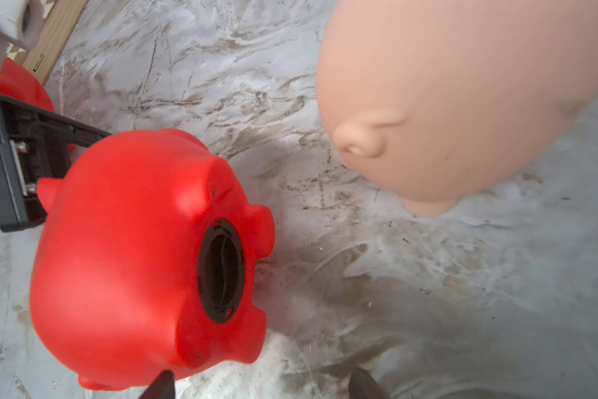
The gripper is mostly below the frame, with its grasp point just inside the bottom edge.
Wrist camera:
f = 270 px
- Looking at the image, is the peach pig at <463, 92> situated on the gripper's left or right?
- Should be right.
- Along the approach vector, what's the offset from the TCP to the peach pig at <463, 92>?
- About 0.025 metres, forward only.
